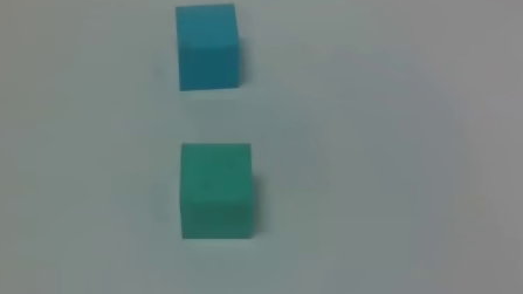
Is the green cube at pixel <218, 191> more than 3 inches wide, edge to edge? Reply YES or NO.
NO.
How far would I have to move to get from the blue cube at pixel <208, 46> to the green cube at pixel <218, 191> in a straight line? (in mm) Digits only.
113
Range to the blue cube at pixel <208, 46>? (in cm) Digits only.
45.6
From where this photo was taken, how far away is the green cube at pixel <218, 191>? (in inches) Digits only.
15.3
